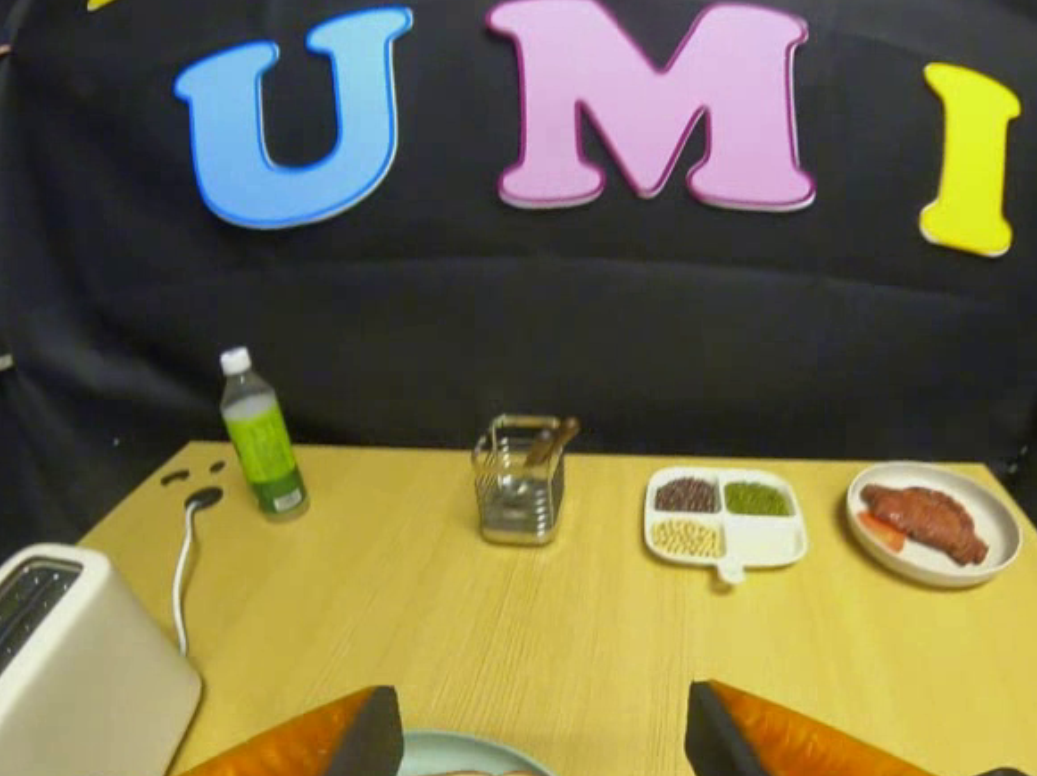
The green bottle seen at (250, 400) never gets reached by a sideways scan starting at the image centre if the scan goes which way, right or left?
A) right
B) left

A

If rows were numbered upward starting from the bottom edge, which of the white toaster or the green bottle seen at (250, 400) would be in a higher-numbered row?
A) the white toaster
B) the green bottle

B

Would turning the camera left reduce the error in centring the white toaster?
A) no
B) yes

B

If this photo were converted to a disparity image with closer points shown lighter, which would be lighter, the green bottle seen at (250, 400) or the white toaster?
A) the green bottle
B) the white toaster

B

Is there more horizontal room between the white toaster and the left edge of the photo than between it and the right edge?
A) yes
B) no

B

